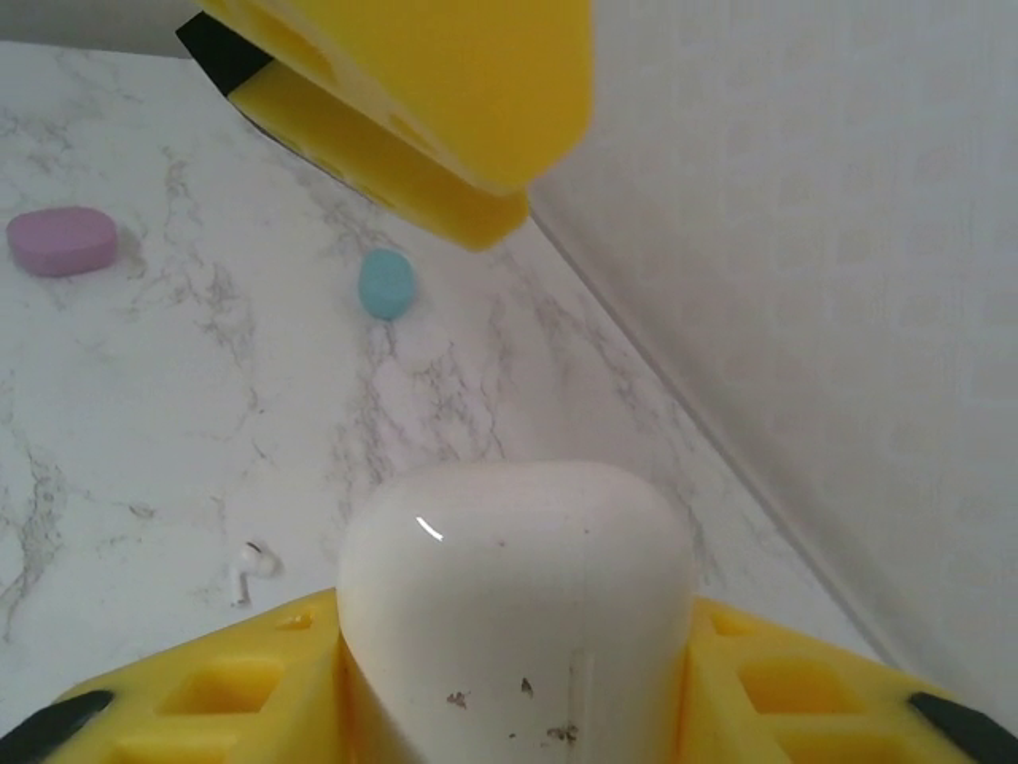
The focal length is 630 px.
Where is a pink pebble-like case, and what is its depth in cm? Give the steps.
Position in the image: (64, 239)
Opposite edges: (59, 207), (67, 275)
Span in the image = √((67 - 59)² + (275 - 207)²) = 68 px
Physical span ≈ 4.5 cm
Distance = focal length · physical span / span in the image = 630 · 4.5 / 68 = 41.7 cm
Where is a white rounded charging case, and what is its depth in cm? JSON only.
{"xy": [517, 591], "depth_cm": 6.7}
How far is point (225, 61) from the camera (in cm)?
11.5
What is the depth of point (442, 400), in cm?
46.8
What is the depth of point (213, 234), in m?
0.481
